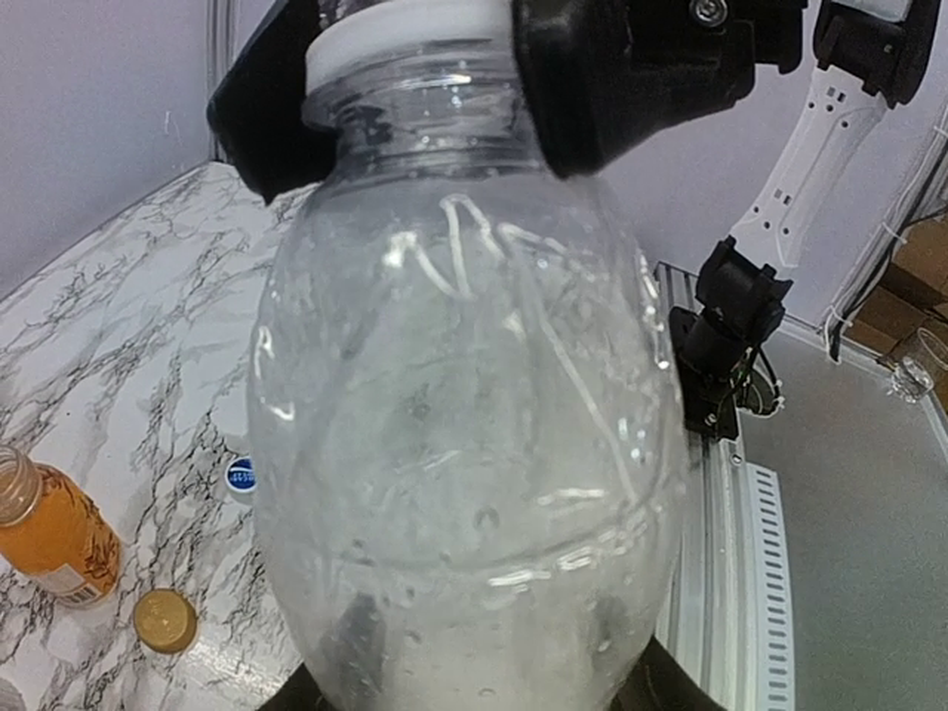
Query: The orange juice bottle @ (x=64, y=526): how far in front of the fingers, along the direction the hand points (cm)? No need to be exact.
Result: That'd be 7 cm.
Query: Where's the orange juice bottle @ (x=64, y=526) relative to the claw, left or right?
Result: Left.
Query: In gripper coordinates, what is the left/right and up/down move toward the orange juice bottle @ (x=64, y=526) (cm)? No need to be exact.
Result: The gripper should go 22 cm to the left and 7 cm down.
